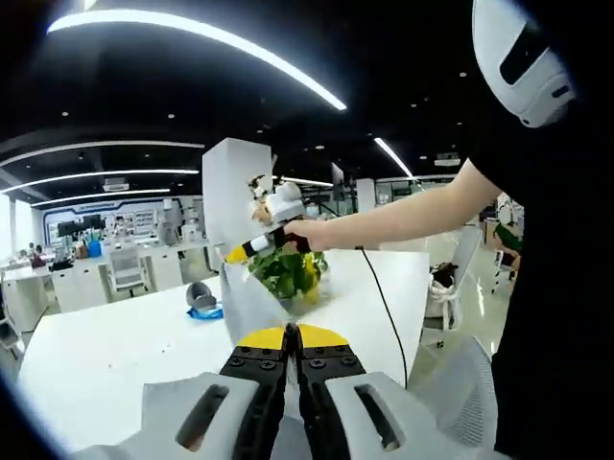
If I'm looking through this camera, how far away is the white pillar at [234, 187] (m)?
3.419 meters
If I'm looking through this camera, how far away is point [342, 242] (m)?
0.354 meters
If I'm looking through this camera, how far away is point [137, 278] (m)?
1.953 meters
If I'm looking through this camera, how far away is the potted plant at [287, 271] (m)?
0.738 meters
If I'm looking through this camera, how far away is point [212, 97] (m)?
2.219 meters
